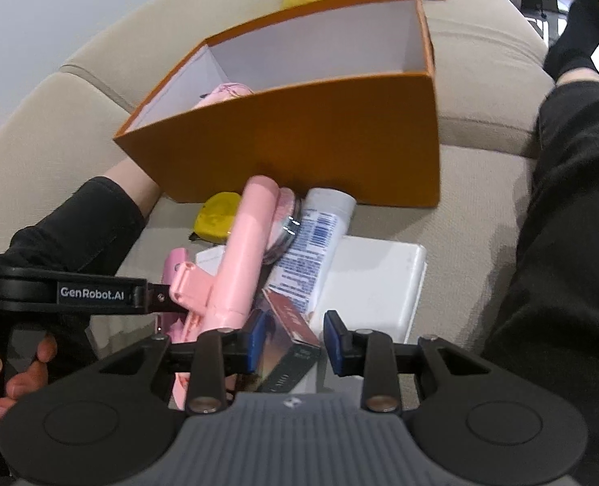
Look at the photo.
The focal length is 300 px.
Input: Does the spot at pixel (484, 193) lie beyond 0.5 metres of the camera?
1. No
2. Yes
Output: 1.
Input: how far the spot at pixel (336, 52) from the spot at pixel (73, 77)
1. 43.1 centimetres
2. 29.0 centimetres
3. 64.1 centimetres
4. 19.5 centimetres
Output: 1.
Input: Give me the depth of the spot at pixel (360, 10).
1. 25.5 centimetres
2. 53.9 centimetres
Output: 1.
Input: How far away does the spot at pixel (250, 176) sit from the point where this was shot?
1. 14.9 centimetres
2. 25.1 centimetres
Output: 2.
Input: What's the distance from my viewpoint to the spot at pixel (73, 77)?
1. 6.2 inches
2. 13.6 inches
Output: 2.
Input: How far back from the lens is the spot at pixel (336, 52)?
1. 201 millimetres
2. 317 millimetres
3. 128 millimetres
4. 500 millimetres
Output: 2.
